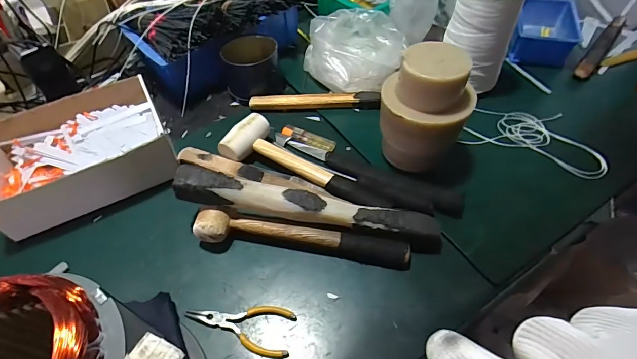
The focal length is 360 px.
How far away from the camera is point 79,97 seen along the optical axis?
1.808 feet

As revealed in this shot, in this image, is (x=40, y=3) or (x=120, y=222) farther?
(x=40, y=3)

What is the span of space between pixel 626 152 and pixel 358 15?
538 mm

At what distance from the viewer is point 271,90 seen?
0.655m

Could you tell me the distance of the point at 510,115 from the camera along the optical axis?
599 millimetres

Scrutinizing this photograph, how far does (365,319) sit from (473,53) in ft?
1.415

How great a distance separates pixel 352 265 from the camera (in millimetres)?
437

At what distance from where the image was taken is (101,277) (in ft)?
1.405

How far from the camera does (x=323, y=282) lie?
42.2 centimetres

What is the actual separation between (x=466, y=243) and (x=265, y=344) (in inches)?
10.55

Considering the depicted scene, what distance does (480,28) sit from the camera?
21.85 inches

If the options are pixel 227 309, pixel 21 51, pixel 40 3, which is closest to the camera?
pixel 227 309

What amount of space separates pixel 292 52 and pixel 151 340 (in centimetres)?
61.5

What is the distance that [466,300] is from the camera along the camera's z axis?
16.22 inches

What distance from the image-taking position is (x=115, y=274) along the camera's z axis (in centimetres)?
43.2

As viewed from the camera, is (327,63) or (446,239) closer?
(446,239)

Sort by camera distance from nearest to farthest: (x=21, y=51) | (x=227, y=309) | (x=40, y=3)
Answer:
(x=227, y=309) → (x=21, y=51) → (x=40, y=3)

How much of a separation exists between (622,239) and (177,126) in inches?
34.85

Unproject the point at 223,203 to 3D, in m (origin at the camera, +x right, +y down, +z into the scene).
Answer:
(-0.116, 0.030, 0.429)

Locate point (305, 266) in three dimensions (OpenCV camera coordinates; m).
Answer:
(-0.016, 0.107, 0.438)

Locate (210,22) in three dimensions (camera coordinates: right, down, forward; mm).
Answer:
(-178, -255, 588)

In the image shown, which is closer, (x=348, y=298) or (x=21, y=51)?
(x=348, y=298)

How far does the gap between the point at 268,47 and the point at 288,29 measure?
9.2 centimetres
